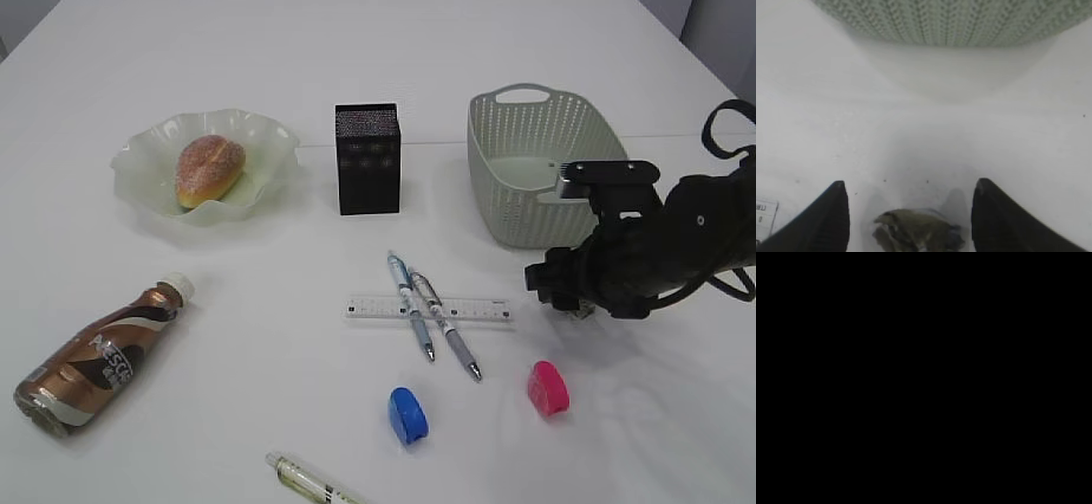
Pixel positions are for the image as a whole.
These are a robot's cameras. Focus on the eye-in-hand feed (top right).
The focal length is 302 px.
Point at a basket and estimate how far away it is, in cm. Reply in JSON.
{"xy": [953, 16], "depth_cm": 10.7}
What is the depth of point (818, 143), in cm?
14.8
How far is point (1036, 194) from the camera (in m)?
0.133
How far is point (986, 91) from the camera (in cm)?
14.6
